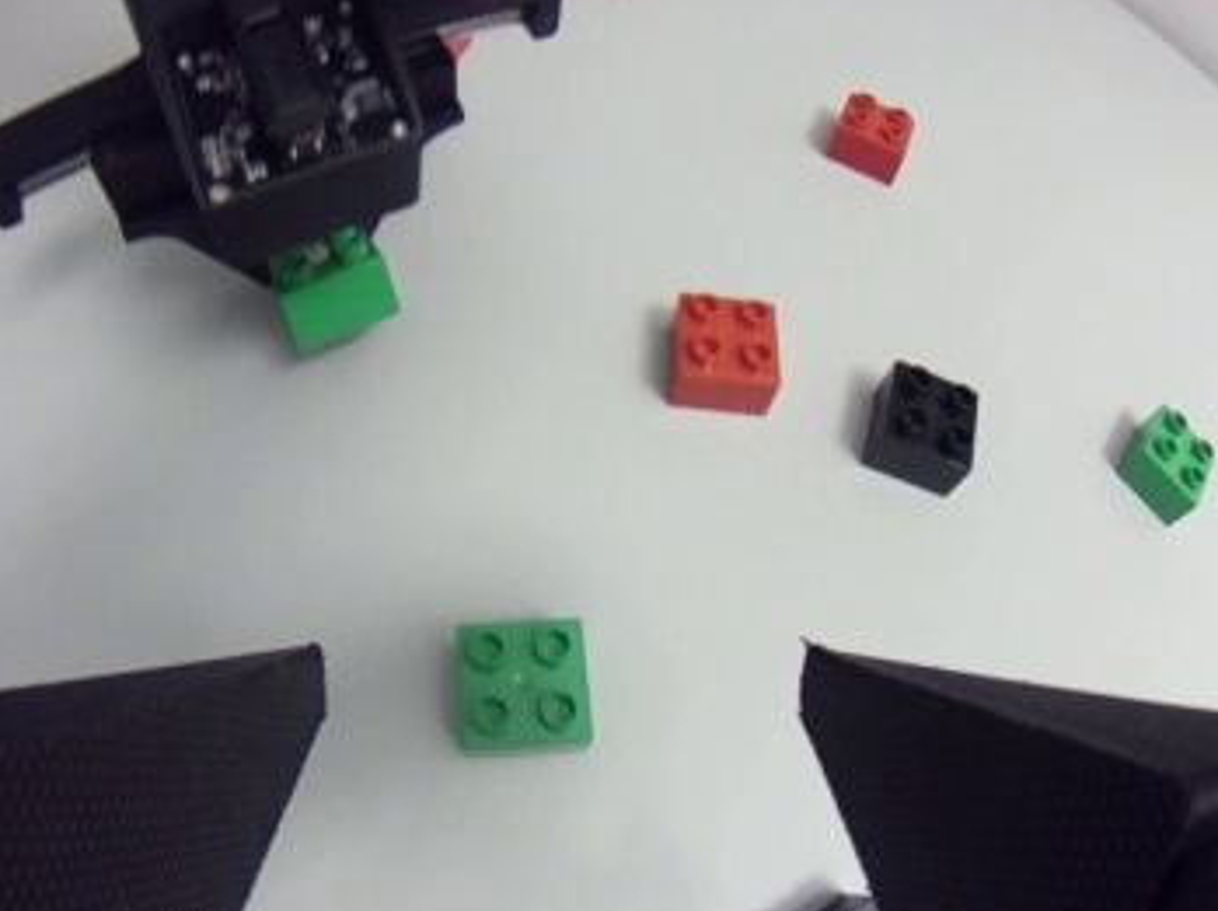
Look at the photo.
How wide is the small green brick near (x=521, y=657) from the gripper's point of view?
0.030 m
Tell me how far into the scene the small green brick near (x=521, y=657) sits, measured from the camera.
0.188 m
